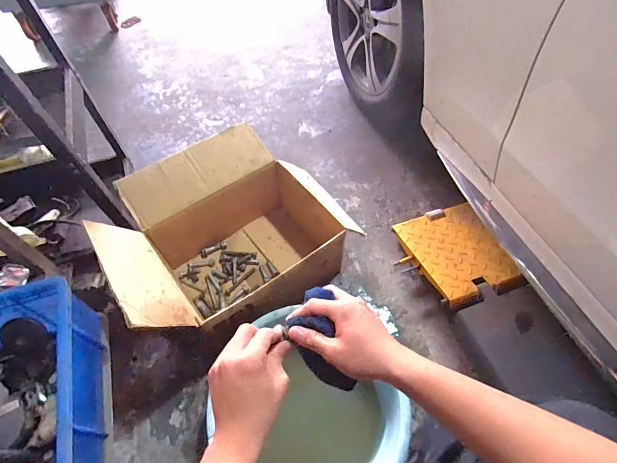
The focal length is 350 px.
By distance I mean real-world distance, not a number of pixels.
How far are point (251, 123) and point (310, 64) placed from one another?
49.4cm

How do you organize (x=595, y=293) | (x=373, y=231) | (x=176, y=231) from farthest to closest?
(x=373, y=231) → (x=176, y=231) → (x=595, y=293)

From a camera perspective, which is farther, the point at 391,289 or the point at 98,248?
the point at 391,289

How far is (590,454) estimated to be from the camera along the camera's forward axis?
0.976 feet

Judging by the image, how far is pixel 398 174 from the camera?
124.5cm

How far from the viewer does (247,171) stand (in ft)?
3.257

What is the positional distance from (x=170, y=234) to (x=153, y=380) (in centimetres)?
37.7

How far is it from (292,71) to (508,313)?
4.435 ft

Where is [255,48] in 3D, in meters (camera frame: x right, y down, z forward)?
(-0.271, -0.928, 1.788)

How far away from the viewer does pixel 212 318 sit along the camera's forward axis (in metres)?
0.739

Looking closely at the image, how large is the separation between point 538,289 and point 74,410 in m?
0.923

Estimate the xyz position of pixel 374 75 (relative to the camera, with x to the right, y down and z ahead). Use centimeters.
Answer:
(23.9, -56.7, 128.7)

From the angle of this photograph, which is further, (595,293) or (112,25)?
(112,25)

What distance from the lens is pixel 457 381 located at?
35.1 cm

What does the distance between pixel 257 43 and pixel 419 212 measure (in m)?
1.279

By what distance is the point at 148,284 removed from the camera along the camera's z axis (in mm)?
722

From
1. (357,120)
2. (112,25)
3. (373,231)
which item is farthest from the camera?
(112,25)

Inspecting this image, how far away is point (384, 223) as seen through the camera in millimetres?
1131

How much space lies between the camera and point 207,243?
1.076 meters

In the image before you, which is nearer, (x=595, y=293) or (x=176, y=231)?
(x=595, y=293)

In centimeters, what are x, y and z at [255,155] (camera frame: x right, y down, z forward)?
(-15.0, -21.6, 100.0)

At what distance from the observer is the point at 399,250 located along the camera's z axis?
1.067 m

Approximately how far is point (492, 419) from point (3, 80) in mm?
798
